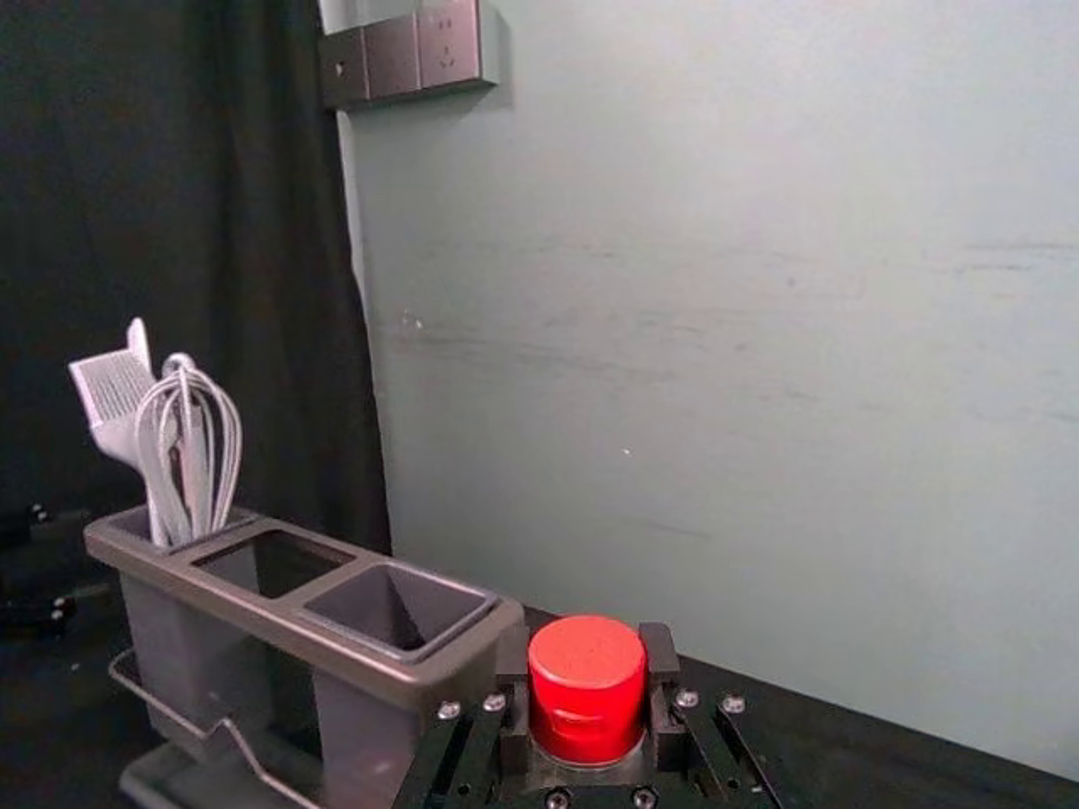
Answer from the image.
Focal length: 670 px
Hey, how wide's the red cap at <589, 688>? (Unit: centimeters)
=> Best guess: 2.5 cm.
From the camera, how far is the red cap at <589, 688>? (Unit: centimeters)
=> Maybe 13.7 cm.
